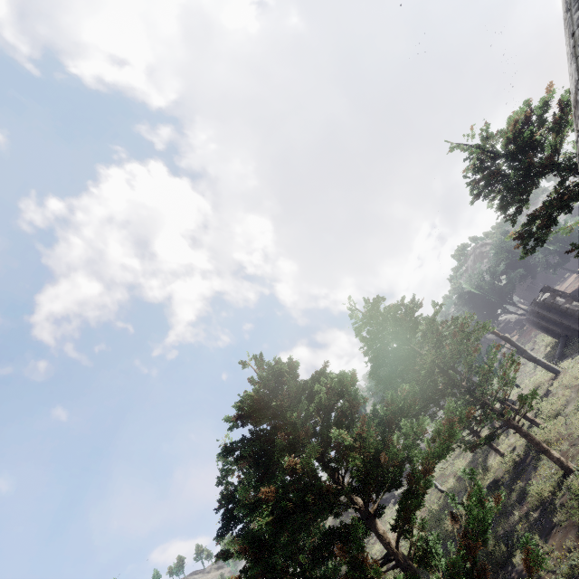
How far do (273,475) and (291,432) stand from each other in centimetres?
118

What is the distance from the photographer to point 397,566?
5863 mm

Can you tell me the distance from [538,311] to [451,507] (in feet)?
58.5

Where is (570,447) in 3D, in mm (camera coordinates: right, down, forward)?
(12796, 7191, 13188)

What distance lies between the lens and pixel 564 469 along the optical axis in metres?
11.9

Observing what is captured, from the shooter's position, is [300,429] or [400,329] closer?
[300,429]

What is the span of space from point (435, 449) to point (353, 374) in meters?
2.50

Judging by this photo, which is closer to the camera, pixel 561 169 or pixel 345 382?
pixel 345 382

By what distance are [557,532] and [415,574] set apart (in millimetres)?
8943

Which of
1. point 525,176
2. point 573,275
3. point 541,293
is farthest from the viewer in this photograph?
point 573,275

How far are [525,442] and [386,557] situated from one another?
1699 centimetres

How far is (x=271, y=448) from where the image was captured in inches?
298

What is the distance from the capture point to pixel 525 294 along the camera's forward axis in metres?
71.1

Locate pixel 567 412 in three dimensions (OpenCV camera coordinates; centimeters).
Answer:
(1534, 676, 1597)

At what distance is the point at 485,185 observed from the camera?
12.8 metres

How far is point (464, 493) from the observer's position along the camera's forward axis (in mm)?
19844

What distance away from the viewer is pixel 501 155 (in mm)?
12500

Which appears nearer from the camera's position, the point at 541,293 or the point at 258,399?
the point at 258,399

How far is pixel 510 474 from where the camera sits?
16328 mm

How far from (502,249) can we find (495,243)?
1685mm

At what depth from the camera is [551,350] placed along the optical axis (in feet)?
98.1

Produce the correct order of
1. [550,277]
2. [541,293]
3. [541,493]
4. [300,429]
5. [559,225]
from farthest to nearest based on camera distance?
[550,277] > [559,225] > [541,293] > [541,493] > [300,429]

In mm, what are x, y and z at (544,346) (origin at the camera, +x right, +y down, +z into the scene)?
(29387, 6629, 33406)
